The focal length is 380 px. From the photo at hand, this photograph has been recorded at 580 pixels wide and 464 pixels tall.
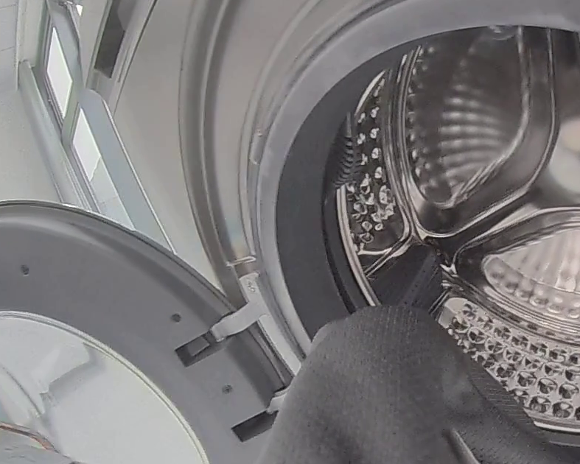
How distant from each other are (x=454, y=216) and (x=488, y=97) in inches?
6.72

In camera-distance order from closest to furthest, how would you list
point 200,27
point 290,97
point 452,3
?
point 452,3
point 290,97
point 200,27

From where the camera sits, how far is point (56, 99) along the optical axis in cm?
351.2

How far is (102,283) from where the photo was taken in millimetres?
286

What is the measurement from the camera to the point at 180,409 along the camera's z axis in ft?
0.970

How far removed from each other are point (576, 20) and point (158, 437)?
1.171 feet

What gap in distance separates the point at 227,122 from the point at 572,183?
0.344 metres

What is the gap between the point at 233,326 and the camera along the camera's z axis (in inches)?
11.82

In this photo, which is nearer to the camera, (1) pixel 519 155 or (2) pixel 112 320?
(2) pixel 112 320

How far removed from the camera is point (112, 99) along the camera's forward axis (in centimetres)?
34.4

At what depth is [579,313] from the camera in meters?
0.372

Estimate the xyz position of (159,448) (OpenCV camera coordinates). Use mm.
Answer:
(-111, 169, 287)

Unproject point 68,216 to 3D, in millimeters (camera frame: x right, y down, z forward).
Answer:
(-177, -10, 297)

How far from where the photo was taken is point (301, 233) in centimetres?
26.2

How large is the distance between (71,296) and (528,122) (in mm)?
450

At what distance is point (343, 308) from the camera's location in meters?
0.304

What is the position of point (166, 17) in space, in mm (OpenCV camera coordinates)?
(-81, -128, 218)

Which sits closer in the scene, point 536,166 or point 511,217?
point 536,166

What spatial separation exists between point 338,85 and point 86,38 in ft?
0.967

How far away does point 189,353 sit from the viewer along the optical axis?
11.45 inches

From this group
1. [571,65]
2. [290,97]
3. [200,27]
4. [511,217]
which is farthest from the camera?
[511,217]

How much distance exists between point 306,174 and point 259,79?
0.065 metres

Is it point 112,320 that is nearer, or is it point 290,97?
point 290,97
